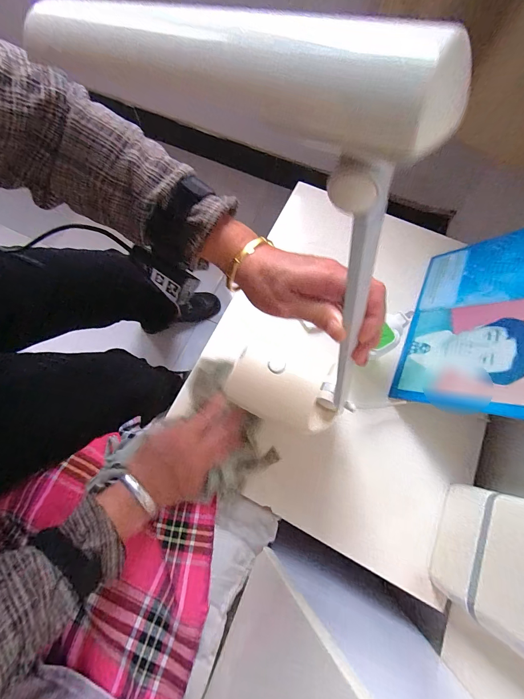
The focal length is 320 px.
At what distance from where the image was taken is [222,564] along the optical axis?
41.2 cm

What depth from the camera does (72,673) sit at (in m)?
0.387

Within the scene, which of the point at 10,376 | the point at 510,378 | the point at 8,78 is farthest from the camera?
the point at 10,376

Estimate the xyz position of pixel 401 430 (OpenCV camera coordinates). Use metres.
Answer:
(0.188, 0.101, 0.471)

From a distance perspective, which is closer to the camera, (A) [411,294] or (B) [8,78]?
(B) [8,78]

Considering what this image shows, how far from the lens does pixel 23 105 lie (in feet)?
0.630

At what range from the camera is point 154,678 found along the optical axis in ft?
1.262

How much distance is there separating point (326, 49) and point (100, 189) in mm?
206

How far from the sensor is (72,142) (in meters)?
0.217

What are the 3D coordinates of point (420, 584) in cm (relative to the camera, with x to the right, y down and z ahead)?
(18.0, 25.9, 42.4)

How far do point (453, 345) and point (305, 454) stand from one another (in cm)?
24.0

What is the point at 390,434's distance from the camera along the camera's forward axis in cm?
47.0

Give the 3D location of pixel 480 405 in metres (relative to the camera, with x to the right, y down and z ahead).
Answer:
(0.230, 0.050, 0.362)

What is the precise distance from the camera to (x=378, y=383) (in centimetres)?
47.9

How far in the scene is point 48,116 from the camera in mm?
205

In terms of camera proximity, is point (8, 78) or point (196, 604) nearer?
point (8, 78)

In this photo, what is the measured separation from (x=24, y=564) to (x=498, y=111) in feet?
3.224

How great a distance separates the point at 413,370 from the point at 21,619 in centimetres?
47.4

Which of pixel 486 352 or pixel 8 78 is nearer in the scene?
pixel 8 78

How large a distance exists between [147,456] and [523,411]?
39.8cm

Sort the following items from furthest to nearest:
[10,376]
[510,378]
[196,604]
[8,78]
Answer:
[10,376] → [196,604] → [510,378] → [8,78]

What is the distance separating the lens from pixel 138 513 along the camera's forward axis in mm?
371

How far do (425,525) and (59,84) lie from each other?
594mm
